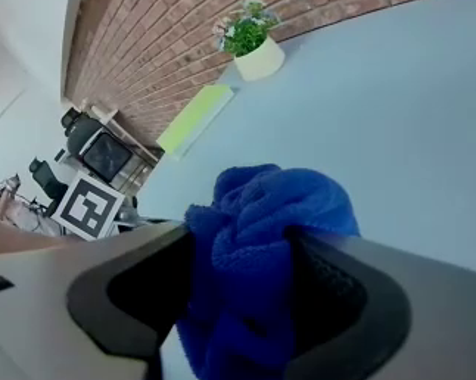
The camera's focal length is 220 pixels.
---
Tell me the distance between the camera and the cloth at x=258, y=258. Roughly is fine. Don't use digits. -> eight centimetres
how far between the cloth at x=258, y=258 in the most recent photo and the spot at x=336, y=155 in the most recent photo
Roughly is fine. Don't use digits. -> twenty-five centimetres
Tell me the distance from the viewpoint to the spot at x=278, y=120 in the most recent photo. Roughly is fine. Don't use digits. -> forty centimetres
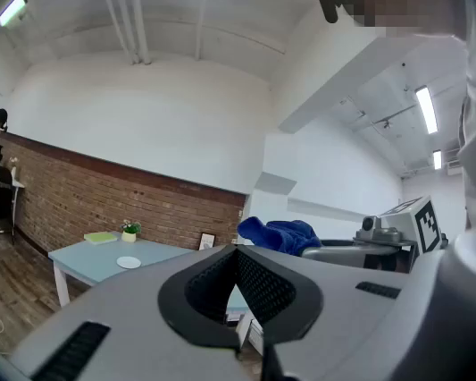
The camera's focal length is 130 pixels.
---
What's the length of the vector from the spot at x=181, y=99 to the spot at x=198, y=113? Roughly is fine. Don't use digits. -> twenty-eight centimetres
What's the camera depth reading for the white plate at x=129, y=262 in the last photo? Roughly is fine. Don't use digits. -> sixty-eight centimetres
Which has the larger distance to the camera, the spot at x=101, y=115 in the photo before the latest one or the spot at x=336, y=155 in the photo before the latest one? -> the spot at x=101, y=115 in the photo before the latest one
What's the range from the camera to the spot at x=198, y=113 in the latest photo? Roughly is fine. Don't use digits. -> one hundred twenty-eight centimetres
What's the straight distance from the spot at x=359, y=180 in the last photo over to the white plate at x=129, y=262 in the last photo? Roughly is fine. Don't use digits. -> three hundred twenty-five centimetres
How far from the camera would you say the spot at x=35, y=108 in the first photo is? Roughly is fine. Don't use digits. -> three hundred one centimetres
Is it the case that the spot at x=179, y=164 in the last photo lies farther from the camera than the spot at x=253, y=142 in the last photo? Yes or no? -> no
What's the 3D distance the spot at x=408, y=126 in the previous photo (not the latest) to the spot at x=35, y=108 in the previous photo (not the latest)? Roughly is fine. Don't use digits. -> four hundred eighty-six centimetres
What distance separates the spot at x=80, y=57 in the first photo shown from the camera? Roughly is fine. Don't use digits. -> one hundred forty-three centimetres
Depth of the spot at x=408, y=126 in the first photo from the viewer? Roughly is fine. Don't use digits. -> twenty-three centimetres
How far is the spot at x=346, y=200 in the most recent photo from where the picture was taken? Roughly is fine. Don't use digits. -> one hundred eighty-one centimetres
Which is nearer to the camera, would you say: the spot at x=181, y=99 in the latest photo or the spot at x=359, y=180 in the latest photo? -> the spot at x=181, y=99 in the latest photo
